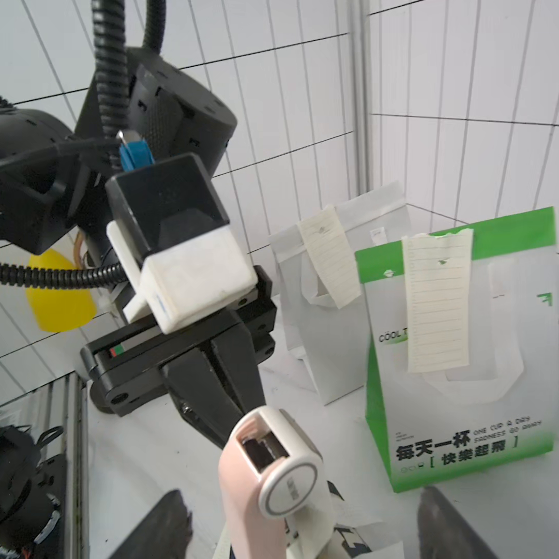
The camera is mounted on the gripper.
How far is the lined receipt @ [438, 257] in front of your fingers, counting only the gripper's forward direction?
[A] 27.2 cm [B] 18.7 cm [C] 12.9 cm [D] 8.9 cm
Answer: [A] 27.2 cm
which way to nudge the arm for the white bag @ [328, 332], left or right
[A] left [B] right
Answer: [B] right
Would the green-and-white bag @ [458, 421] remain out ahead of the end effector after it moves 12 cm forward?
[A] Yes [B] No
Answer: [A] Yes
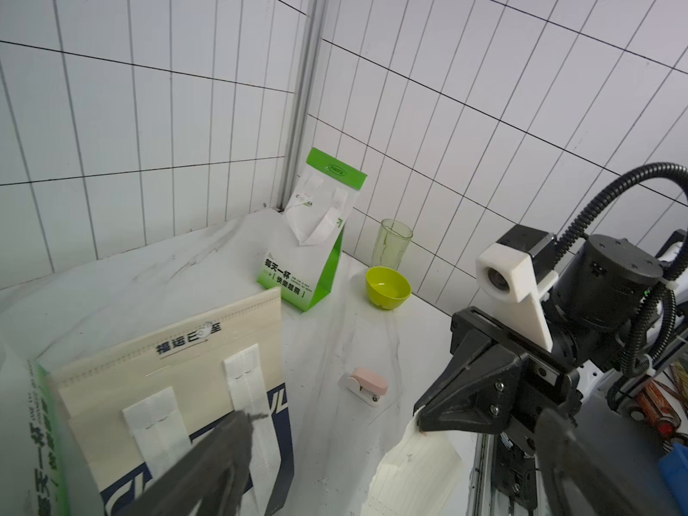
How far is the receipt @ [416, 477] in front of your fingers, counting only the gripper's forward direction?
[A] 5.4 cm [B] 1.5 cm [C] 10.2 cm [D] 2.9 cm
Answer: [A] 5.4 cm
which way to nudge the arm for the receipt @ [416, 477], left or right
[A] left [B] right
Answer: [B] right
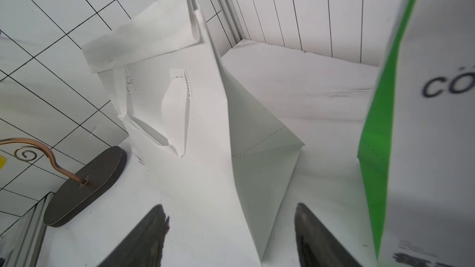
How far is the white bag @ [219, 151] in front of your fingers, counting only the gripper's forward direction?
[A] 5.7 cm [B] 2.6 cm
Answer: [A] 5.7 cm
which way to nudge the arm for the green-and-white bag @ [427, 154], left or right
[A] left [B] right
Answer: [B] right
